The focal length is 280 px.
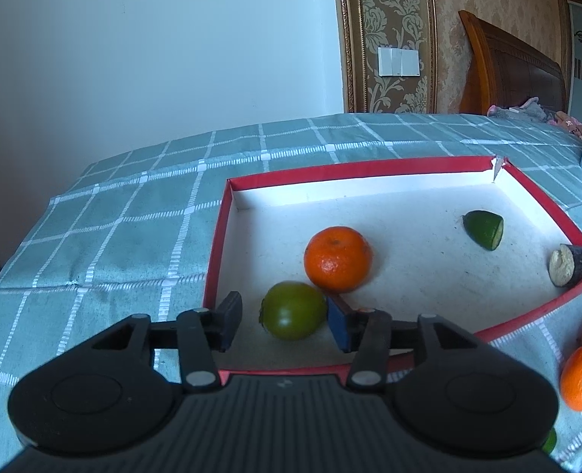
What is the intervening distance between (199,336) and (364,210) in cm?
20.6

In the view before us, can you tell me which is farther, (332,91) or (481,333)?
(332,91)

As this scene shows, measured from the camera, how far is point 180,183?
0.344m

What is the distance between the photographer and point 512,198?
9.93 inches

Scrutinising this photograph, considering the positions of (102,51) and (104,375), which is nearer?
(104,375)

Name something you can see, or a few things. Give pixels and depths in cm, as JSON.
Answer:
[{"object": "red-rimmed white tray", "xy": [368, 167], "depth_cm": 26.6}, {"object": "green round fruit", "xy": [292, 316], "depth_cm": 14.4}, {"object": "orange", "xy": [338, 259], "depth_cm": 16.9}, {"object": "lime wedge", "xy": [483, 229], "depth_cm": 19.4}]

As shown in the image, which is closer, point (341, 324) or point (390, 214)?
point (341, 324)

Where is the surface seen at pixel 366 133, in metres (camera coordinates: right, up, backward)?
(0.127, 0.170, -0.435)

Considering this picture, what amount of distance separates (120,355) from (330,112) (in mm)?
831

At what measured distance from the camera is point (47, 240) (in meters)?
0.273

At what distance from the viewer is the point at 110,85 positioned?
521mm

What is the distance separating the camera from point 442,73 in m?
0.843

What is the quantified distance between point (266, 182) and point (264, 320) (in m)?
0.150

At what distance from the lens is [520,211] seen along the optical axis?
0.237 meters

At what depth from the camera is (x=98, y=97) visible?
523mm

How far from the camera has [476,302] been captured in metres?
0.166

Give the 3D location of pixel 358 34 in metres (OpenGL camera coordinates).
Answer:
(0.186, 0.539, -0.599)

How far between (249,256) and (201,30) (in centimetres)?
63.8
